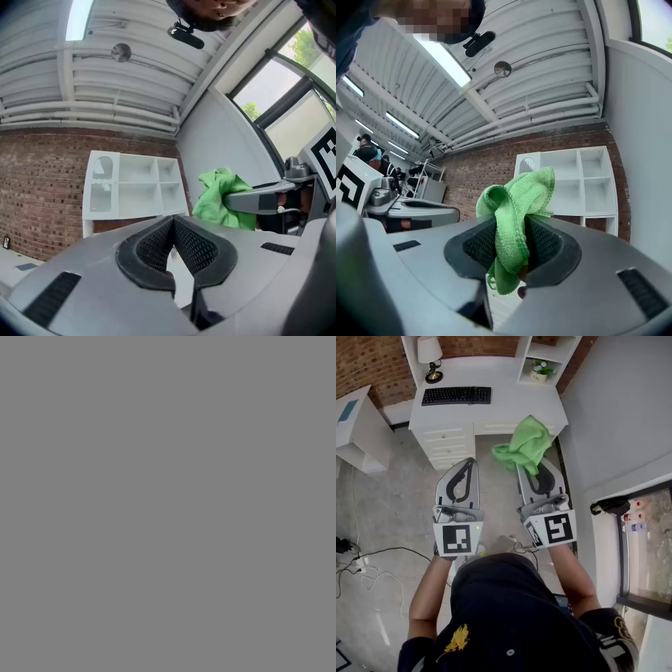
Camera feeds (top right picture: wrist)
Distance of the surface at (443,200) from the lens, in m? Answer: Approx. 2.44 meters
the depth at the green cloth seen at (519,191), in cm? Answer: Approx. 11 centimeters
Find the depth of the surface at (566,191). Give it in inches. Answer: Approx. 38 inches
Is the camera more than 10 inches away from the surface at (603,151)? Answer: Yes
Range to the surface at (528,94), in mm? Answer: Approx. 1349 millimeters
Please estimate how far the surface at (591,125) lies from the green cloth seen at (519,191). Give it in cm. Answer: Approx. 175 centimeters
